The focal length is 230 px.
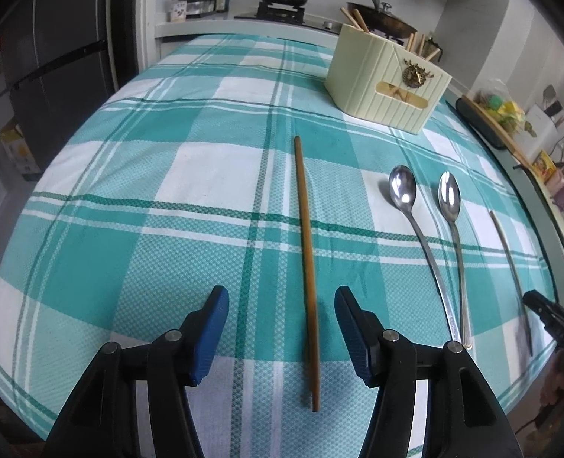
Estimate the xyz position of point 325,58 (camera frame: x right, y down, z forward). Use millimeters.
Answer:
(114, -448, 471)

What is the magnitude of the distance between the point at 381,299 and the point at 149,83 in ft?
1.356

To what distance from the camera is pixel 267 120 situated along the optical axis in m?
0.238

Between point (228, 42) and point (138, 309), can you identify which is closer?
point (138, 309)

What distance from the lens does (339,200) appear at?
189 mm

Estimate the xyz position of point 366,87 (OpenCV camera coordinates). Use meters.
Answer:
(0.111, -0.186, 0.246)

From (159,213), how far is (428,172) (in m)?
0.306

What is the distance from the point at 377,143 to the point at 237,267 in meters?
0.231

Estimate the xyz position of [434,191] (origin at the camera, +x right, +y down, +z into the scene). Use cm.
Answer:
(18.5, -4.6, 23.3)

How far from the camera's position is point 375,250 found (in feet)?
0.547

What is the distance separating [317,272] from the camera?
5.82 inches

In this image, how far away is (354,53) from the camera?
0.231m

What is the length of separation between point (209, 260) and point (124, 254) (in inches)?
2.42

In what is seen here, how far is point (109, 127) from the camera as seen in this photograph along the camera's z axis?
0.196 m

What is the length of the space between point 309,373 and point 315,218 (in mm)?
109

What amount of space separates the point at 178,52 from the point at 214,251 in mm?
523

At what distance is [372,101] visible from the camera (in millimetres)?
262

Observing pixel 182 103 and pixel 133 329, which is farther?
pixel 182 103

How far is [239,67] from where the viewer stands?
0.331 metres

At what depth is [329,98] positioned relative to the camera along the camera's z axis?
12.03 inches

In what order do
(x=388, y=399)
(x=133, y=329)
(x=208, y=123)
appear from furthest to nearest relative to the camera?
1. (x=208, y=123)
2. (x=133, y=329)
3. (x=388, y=399)

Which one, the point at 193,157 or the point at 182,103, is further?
the point at 182,103

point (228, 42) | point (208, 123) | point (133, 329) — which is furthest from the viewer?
point (228, 42)
